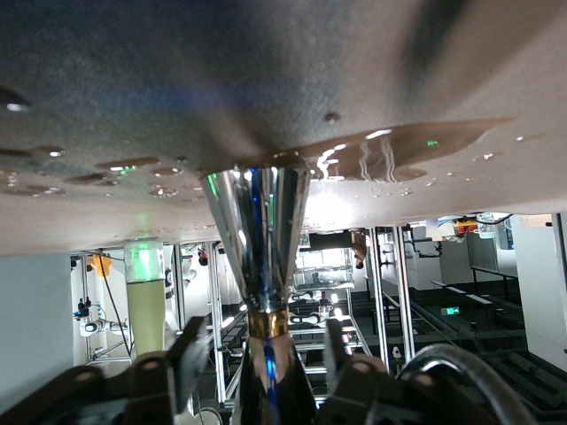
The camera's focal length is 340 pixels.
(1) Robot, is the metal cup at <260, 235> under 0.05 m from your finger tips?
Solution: No
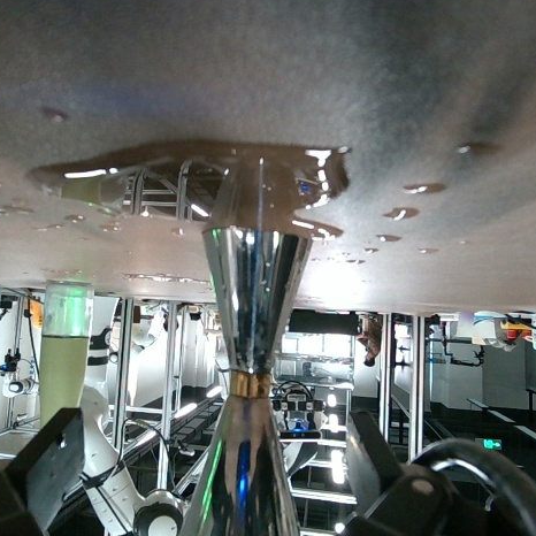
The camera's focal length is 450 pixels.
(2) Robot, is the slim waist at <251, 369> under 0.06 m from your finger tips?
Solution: Yes
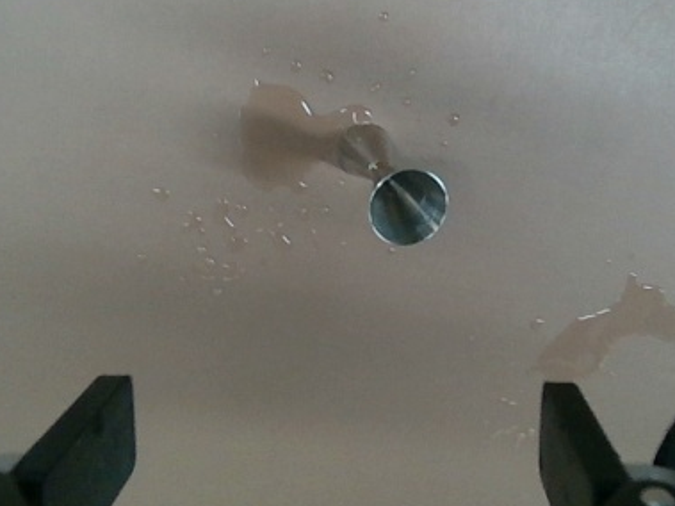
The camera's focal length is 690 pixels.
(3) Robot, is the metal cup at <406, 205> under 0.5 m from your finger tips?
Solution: Yes
